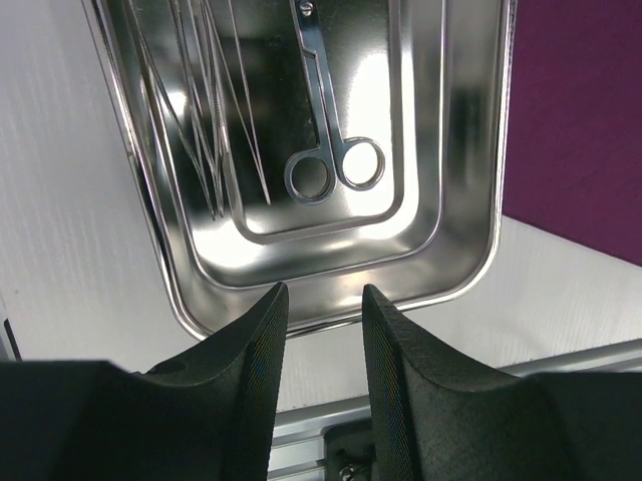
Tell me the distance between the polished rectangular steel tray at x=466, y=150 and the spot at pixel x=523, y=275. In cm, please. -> about 11.6 cm
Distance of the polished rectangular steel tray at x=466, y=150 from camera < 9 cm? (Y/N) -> N
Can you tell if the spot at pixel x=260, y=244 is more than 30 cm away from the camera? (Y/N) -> N
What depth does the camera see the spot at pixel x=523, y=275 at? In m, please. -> about 0.268 m
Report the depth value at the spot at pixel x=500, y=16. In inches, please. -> about 6.2 in
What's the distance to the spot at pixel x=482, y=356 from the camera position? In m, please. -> about 0.287 m
